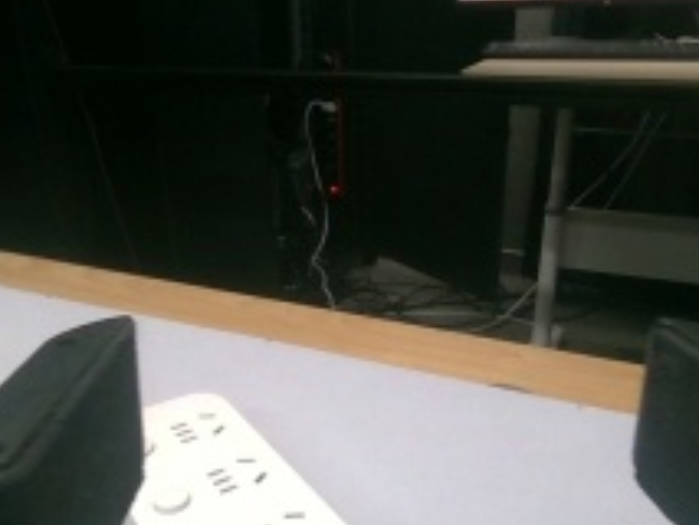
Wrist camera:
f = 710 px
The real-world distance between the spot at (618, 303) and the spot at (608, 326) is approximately 16.8 centimeters.
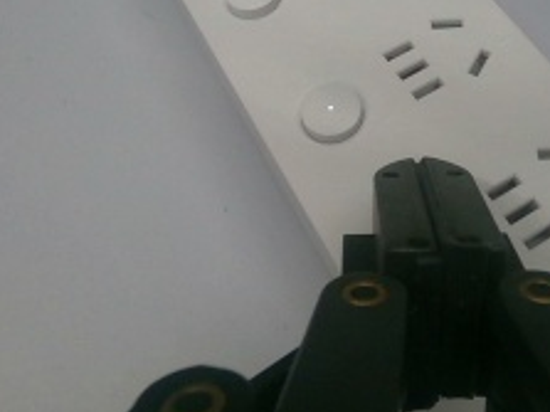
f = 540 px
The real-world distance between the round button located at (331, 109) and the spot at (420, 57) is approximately 2.6 centimeters.
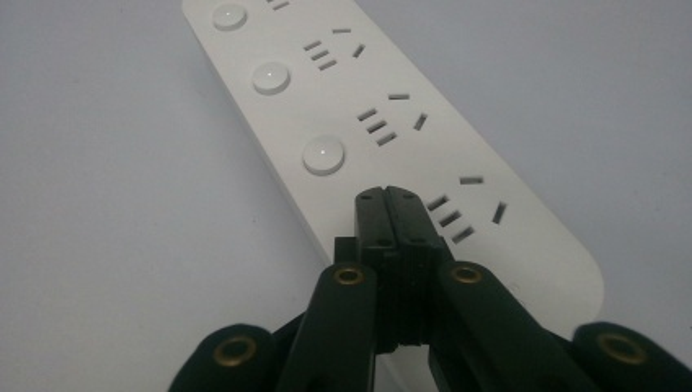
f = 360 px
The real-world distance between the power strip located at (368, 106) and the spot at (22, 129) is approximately 17.6 centimeters.
